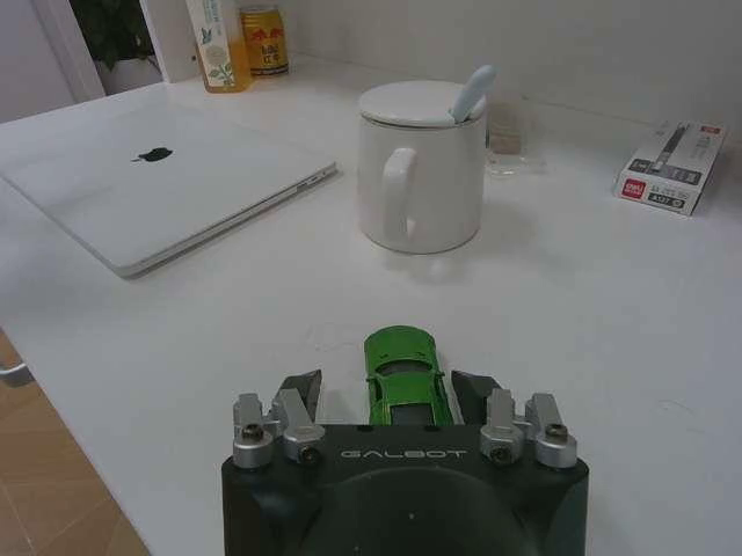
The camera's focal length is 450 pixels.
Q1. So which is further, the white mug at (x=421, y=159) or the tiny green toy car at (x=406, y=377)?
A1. The white mug

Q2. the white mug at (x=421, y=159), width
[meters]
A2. 0.082 m

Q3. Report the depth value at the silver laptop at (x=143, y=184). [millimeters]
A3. 389 mm

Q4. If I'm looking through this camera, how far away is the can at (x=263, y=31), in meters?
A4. 0.619 m

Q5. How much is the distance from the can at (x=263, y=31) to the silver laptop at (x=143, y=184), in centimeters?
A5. 35.3 cm

